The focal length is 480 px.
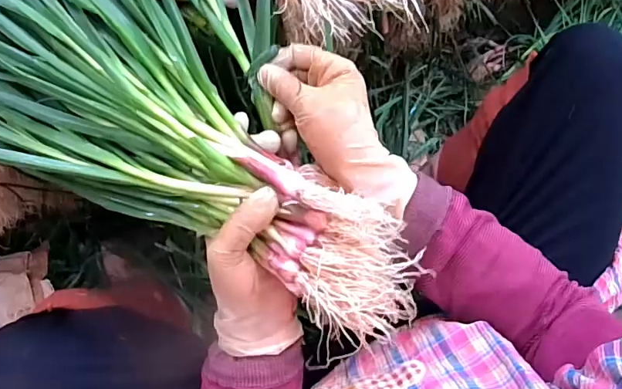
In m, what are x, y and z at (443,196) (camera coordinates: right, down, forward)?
(0.104, 0.001, 0.362)

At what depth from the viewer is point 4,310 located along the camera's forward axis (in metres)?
0.568

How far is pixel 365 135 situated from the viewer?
36.4 centimetres

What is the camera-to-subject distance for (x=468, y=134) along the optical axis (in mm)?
565

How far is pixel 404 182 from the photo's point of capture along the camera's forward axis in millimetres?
360

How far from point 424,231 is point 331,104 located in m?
0.118

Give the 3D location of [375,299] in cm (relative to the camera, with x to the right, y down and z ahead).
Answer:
(4.6, 7.2, 32.5)

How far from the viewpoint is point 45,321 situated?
1.305 ft

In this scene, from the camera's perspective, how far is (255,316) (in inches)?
13.64

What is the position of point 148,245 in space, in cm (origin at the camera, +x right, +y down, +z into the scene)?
(-25.1, 7.9, 70.3)

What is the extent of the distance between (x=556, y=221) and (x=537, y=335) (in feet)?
0.486

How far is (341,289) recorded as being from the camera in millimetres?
313

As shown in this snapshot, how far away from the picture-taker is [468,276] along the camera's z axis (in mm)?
363

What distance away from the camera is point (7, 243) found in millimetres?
606

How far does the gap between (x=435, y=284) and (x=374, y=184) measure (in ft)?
0.330
